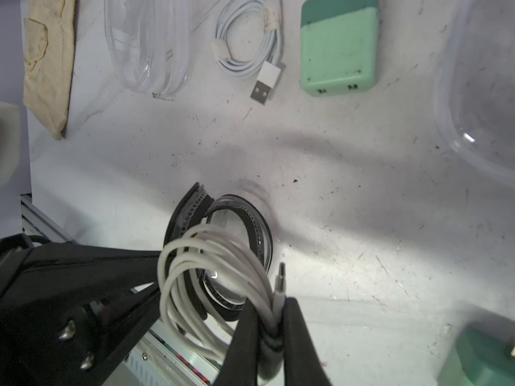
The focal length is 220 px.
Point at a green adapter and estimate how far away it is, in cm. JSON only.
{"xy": [340, 24], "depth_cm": 11.5}
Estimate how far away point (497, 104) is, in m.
0.109
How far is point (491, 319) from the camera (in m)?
0.120
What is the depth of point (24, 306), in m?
0.085
